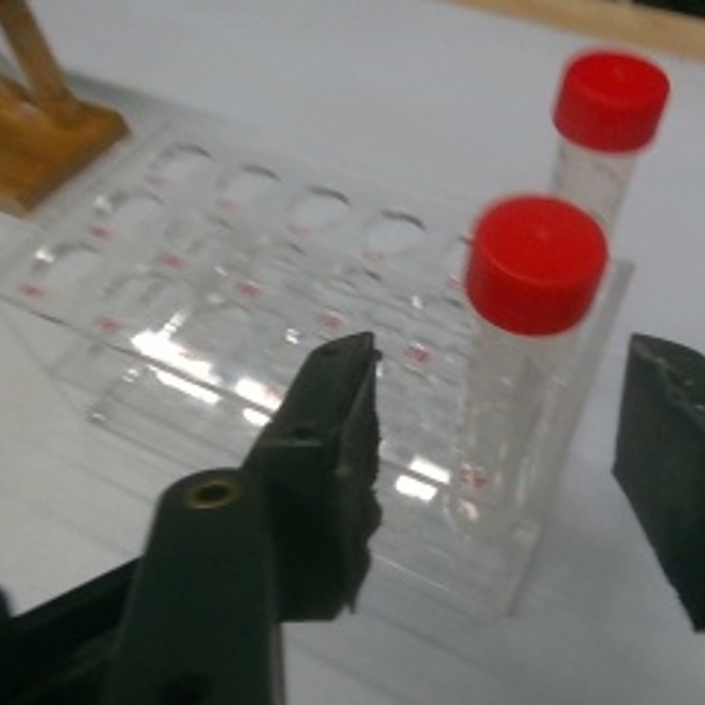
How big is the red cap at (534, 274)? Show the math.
True size ≈ 2.1 cm
Edges: (524, 334), (549, 198)
Size in pixels = √((549 - 524)² + (334 - 198)²) = 138 px
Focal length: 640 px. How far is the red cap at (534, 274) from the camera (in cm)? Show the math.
Depth = focal length · true size / size in pixels = 640 · 2.1 / 138 = 9.7 cm
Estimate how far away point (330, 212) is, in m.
0.181
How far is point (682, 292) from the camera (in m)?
0.258
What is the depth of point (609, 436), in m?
0.217
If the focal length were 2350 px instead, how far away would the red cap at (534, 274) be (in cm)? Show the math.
Depth = focal length · true size / size in pixels = 2350 · 2.1 / 138 = 35.8 cm
